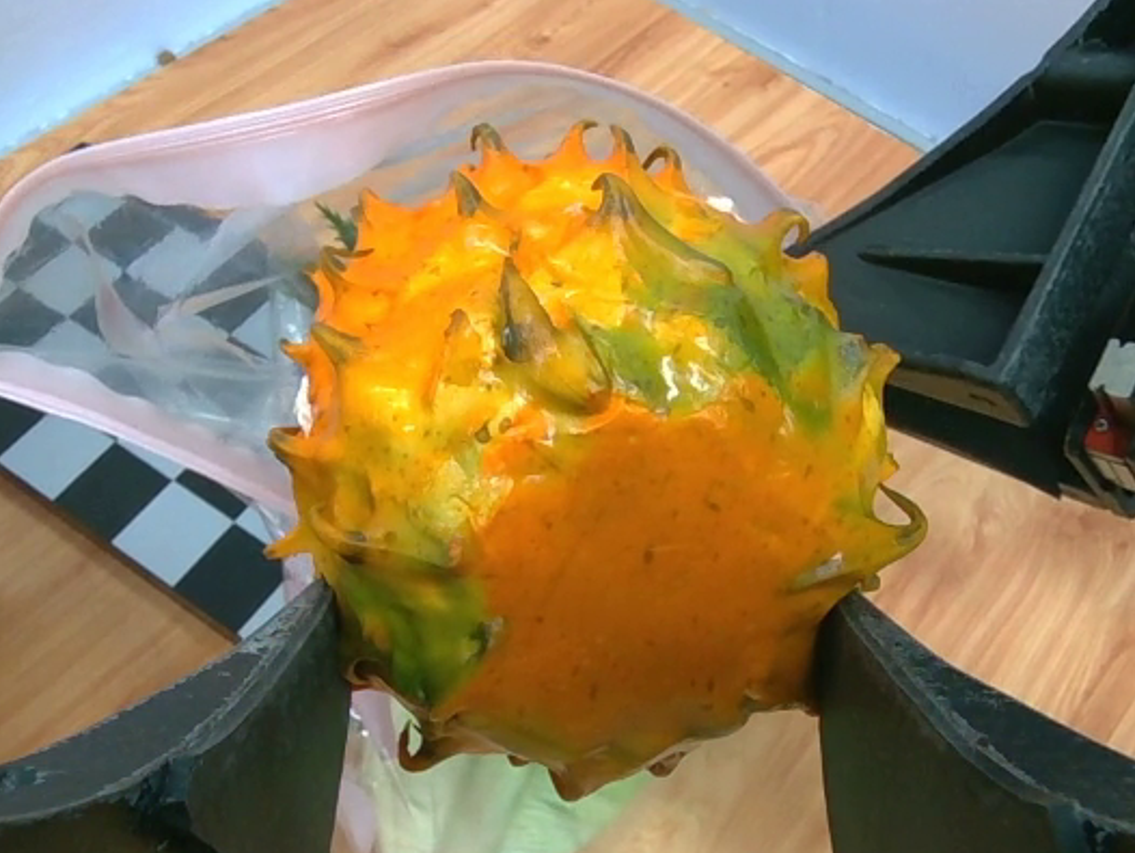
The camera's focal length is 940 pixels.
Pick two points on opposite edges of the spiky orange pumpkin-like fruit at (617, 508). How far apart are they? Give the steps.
Real span ~ 8.6 cm
Endpoints: (429, 201), (746, 720)
Apparent span = sqrt((746 - 429)**2 + (720 - 201)**2) = 608 px
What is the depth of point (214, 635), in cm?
40.4
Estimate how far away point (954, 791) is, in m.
0.09
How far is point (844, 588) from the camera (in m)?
0.13
